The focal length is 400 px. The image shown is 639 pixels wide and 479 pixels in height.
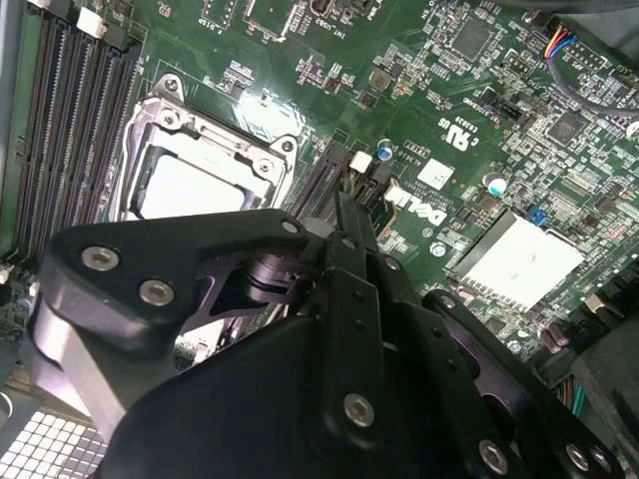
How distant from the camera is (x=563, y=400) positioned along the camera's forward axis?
0.217 metres

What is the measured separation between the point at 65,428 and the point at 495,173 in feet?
0.928

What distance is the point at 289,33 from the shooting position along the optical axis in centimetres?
15.7

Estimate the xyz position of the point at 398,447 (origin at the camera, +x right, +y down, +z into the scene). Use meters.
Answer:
(0.014, 0.036, 0.068)

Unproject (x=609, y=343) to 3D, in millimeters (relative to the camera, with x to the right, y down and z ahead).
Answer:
(146, 54, 196)

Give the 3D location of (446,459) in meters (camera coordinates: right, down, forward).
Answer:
(0.022, 0.038, 0.067)

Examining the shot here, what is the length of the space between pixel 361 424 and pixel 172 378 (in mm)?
31

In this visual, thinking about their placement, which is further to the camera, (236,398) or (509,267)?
(509,267)

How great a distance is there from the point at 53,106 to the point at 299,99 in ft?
0.362

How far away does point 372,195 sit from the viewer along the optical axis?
0.187 m

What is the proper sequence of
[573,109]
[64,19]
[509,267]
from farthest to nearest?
[509,267], [573,109], [64,19]

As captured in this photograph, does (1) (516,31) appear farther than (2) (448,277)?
No

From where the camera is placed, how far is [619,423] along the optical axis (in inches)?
6.98

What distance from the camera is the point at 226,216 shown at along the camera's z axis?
0.107 meters

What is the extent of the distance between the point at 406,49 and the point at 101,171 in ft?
0.498

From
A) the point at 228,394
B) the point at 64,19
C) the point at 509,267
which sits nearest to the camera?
the point at 228,394

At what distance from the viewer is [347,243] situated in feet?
0.425

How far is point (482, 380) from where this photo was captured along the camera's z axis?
107 mm

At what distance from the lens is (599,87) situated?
0.530ft

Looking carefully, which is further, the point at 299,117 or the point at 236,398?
the point at 299,117

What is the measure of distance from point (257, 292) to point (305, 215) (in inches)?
3.59

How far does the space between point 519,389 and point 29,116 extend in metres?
0.219

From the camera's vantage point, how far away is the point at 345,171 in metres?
0.175
